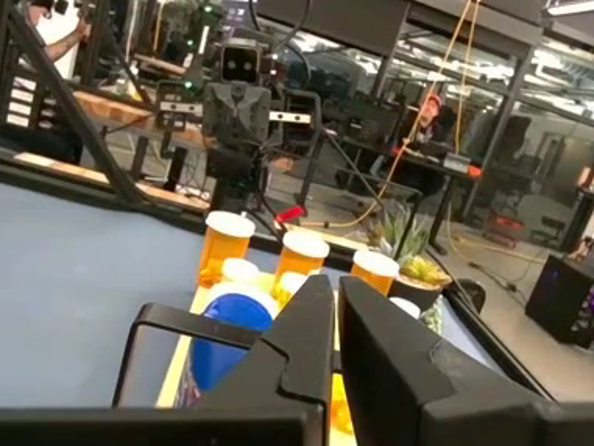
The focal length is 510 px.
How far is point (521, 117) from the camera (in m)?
4.360
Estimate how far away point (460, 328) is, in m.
0.667
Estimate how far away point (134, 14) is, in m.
3.772
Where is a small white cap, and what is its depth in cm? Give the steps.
Position in the image: (231, 225)
Edge pixels: (208, 218), (253, 231)
Size in the image = sqrt((253 - 208)**2 + (231 - 218)**2) = 47 px
Actual size ~ 4.4 cm
Depth = focal length * actual size / size in the image = 510 * 4.4 / 47 = 47.7 cm
